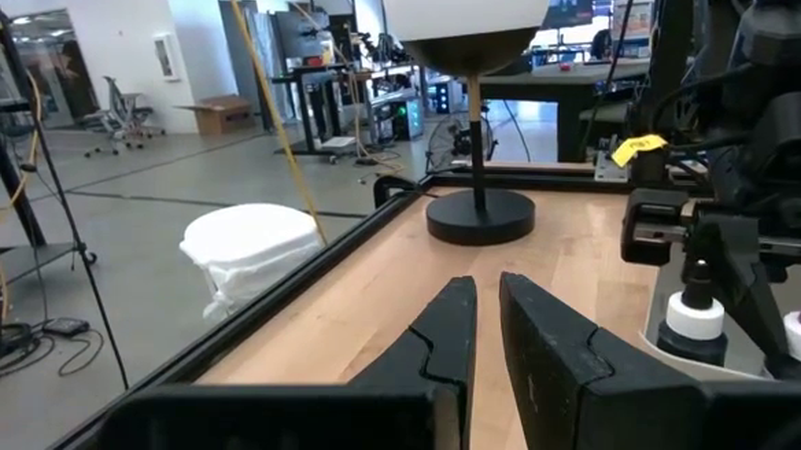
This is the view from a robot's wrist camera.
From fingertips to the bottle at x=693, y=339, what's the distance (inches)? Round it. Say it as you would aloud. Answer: Nine inches
